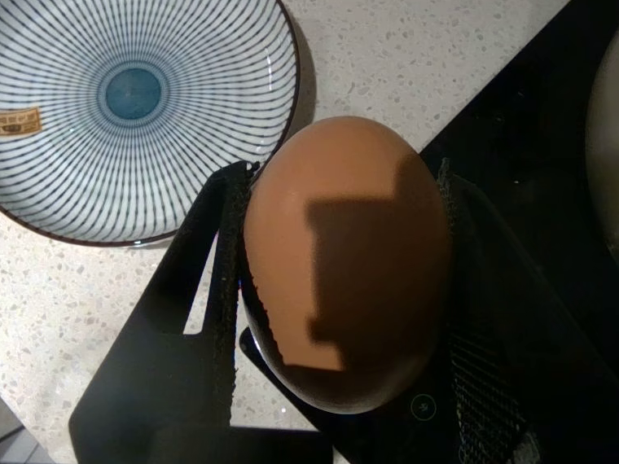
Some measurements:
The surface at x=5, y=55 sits 10.9 inches from the camera.
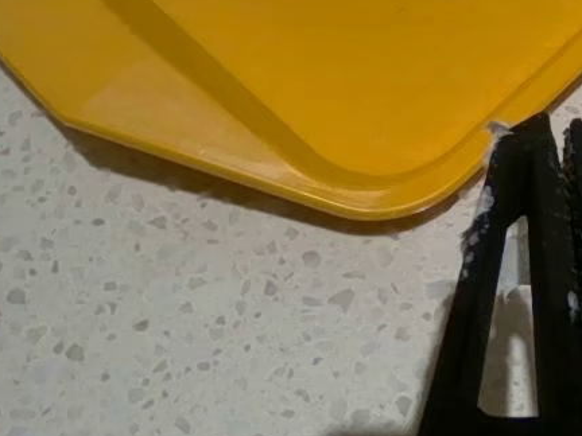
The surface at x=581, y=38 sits 8.3 inches from the camera.
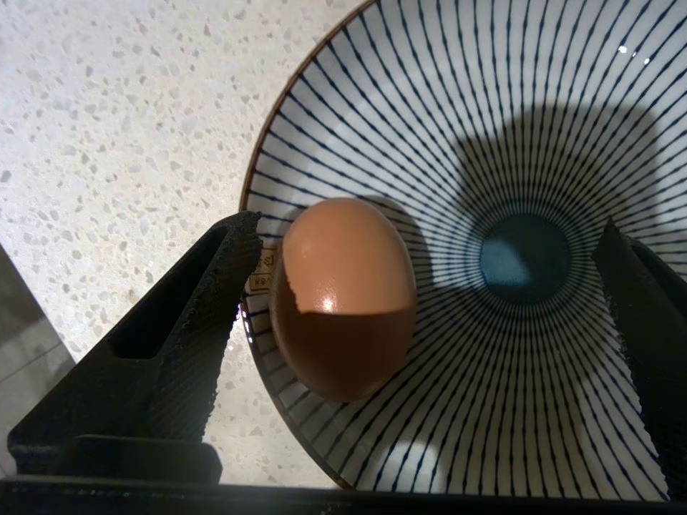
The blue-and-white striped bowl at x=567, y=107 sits 5.5 inches from the camera.
